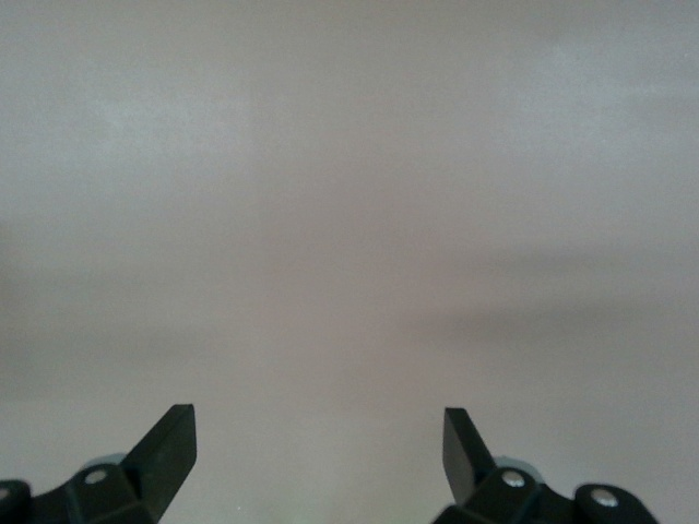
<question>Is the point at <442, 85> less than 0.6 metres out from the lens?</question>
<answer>Yes.</answer>
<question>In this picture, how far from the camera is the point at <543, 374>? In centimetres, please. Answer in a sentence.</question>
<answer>The z-distance from the camera to the point at <543, 374> is 57 centimetres.</answer>
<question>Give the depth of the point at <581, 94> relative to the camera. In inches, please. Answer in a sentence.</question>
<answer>Looking through the camera, the point at <581, 94> is about 20 inches away.</answer>
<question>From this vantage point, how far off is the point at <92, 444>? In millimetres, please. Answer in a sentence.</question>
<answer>Along the camera's viewing axis, the point at <92, 444> is 593 millimetres out.</answer>
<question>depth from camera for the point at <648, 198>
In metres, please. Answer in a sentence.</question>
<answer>The estimated depth of the point at <648, 198> from the camera is 0.52 metres.</answer>
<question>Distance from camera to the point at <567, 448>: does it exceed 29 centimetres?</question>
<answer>Yes.</answer>
